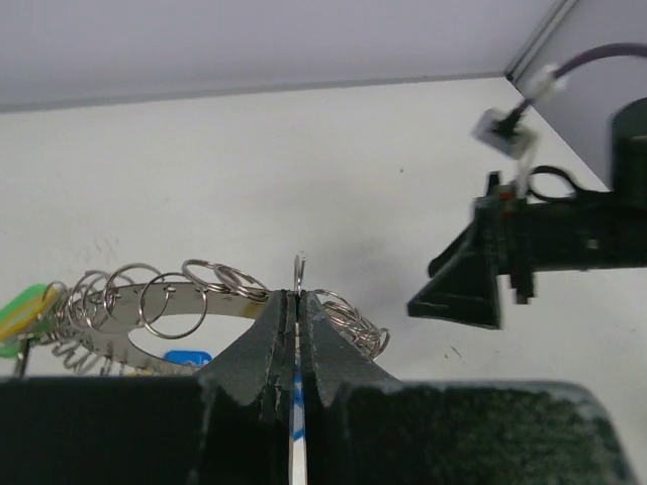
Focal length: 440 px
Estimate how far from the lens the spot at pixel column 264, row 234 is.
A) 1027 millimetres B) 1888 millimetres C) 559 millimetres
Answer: C
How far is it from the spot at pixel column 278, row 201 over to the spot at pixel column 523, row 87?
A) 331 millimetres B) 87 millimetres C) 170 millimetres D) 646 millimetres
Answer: D
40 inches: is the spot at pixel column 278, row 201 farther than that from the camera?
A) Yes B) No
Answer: B
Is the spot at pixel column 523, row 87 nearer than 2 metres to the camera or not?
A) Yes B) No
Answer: A
